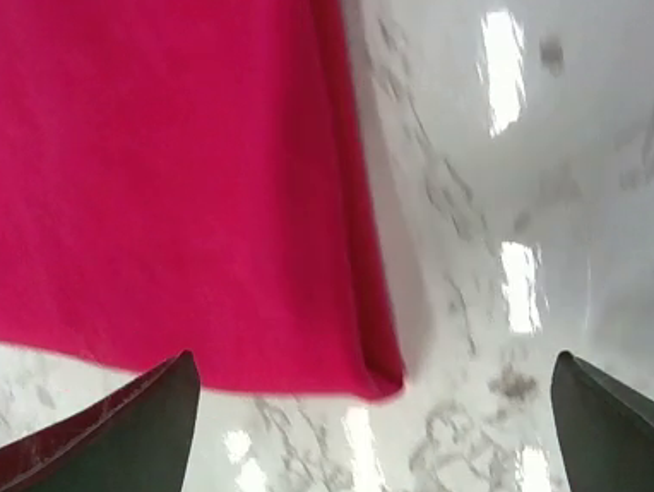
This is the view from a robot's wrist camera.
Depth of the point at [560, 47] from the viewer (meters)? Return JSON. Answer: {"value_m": 0.133}
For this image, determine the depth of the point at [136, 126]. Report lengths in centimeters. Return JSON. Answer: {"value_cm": 20.4}
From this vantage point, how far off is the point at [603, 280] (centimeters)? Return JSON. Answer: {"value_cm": 14.6}
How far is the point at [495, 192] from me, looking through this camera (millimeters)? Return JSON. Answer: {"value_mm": 153}
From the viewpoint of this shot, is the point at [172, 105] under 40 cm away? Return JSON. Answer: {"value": true}
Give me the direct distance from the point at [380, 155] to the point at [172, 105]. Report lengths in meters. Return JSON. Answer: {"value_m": 0.063}
